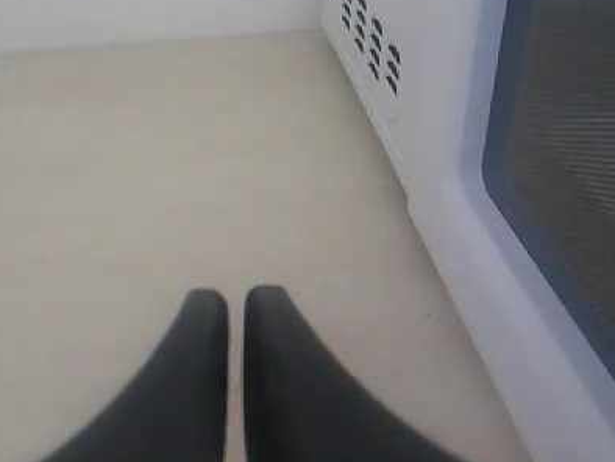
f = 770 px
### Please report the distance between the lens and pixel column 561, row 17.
10.4 inches

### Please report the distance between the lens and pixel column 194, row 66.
24.5 inches

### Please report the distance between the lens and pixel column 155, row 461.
2.7 inches

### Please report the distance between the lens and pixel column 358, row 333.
15.1 inches

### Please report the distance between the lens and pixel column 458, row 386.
14.1 inches

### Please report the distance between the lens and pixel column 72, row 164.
19.7 inches

